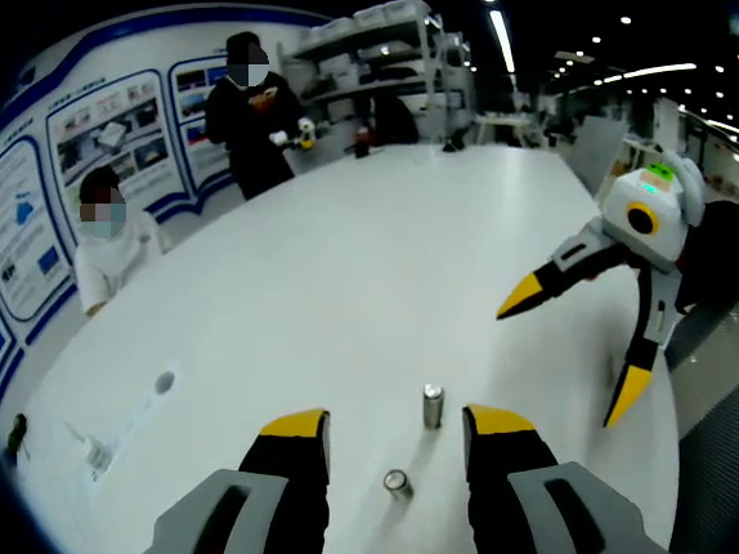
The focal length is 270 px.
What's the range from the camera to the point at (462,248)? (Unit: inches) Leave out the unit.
17.2
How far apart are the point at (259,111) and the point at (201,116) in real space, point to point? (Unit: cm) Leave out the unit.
97.9
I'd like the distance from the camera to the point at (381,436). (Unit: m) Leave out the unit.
0.207
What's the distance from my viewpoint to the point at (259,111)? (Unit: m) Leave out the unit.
1.129
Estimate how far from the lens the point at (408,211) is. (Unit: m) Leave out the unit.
0.603
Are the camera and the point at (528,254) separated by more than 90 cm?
No.
